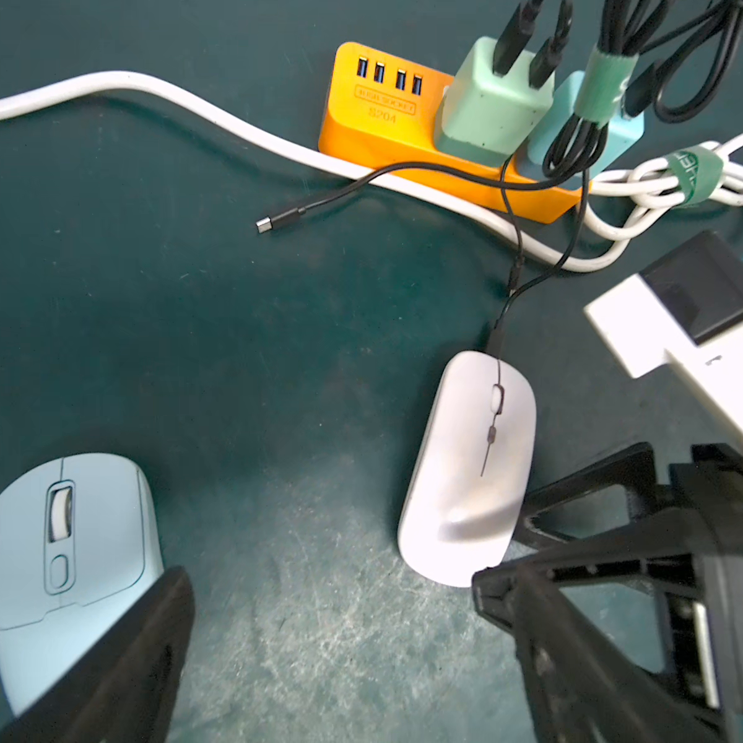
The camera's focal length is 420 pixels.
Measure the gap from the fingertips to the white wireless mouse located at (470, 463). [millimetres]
122 mm
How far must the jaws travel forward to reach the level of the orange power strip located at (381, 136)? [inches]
7.1 in
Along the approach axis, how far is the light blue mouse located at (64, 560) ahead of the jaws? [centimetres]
4.4 cm
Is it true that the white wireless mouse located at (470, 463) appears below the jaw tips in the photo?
no
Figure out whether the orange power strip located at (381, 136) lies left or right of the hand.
right
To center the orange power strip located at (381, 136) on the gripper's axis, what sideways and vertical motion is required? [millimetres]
16 mm to the right and 88 mm up
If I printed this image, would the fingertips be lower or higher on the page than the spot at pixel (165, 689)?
higher
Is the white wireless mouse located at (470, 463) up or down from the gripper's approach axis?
down
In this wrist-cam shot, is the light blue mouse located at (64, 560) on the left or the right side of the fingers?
left
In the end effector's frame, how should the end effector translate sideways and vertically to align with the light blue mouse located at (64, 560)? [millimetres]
106 mm to the left and 43 mm down
